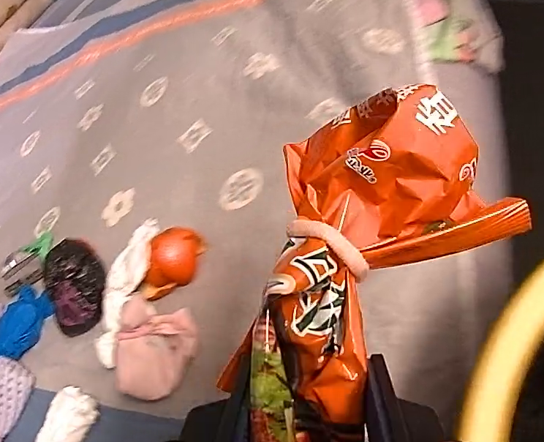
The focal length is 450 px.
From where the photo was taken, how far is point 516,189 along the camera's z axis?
2.877 feet

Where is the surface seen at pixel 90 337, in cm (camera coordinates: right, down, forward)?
(-17.1, 10.5, 38.4)

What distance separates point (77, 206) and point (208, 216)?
0.215 metres

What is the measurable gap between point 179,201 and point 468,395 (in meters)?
0.347

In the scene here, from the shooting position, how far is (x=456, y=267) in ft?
0.985

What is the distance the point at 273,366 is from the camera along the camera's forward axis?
10.2cm

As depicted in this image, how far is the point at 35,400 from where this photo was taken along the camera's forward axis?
1.175 feet

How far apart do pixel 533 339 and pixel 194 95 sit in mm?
480

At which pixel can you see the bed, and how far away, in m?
(194, 87), 0.559 m

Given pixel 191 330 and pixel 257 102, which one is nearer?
pixel 191 330

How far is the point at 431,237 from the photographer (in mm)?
116

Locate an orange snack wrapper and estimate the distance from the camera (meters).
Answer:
[362, 233], 0.116 meters

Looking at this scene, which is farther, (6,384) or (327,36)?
(327,36)

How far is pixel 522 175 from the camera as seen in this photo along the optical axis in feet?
2.927

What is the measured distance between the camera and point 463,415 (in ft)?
0.568

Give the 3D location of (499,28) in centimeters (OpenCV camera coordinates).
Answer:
(72.9, -65.5, 125.3)

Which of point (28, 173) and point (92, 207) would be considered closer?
point (92, 207)

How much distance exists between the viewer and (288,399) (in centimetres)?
10.1

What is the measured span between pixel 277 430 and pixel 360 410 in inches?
0.82
